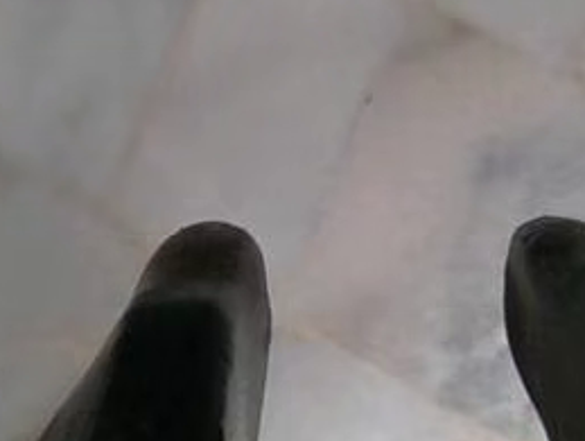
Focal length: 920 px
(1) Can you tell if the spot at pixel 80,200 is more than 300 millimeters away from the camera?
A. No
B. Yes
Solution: B.
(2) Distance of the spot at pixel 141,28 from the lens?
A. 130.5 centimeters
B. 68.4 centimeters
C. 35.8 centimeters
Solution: B.
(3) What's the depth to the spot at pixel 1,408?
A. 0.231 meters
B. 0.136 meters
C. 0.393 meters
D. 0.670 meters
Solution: D.
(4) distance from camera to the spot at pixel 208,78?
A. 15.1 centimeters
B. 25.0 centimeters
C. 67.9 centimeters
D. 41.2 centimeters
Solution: C.
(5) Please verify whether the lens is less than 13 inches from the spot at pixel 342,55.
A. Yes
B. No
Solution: B.
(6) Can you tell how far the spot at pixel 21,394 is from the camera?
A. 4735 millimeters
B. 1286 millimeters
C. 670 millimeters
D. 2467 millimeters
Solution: C.
